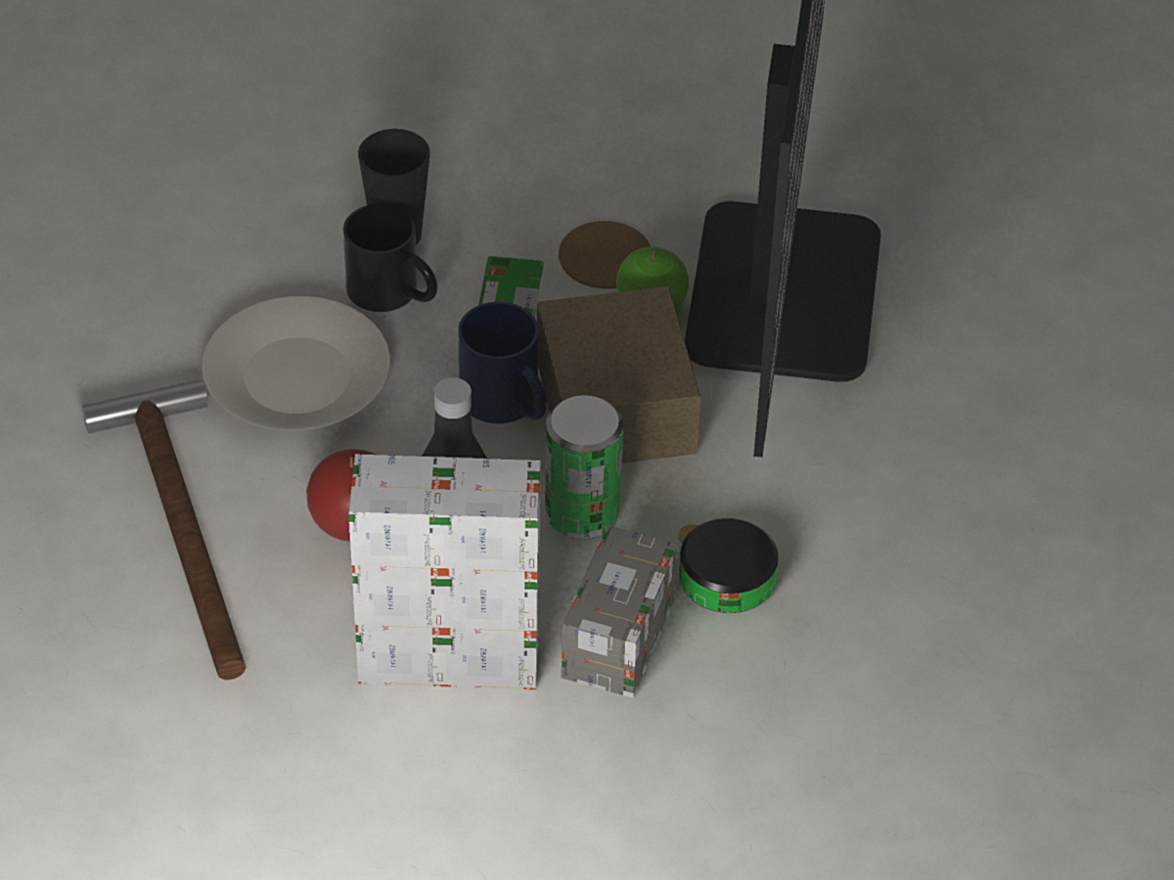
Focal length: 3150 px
Q: Could you work out the distance between the mug @ (383, 259) and the can @ (583, 466)?
A: Straight line: 1.1 feet.
Q: Distance from camera to the cup @ (396, 171): does it exceed 4.2 feet?
A: Yes.
Q: How far does the camera sit from the mug @ (383, 259)?
A: Depth: 9.5 feet.
